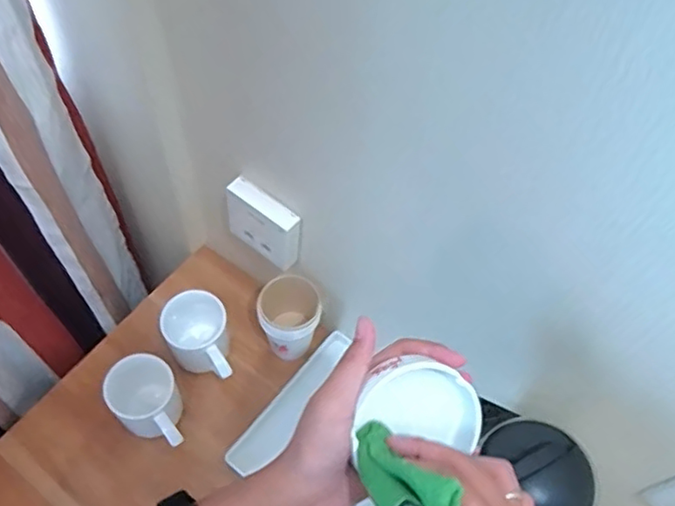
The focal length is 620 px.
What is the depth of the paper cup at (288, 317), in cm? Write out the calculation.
Edges: (288, 273), (288, 361)
Actual size: about 10.8 cm
Size in pixels = 361 - 273 = 88 px
Depth = focal length * actual size / size in pixels = 620 * 10.8 / 88 = 76.1 cm
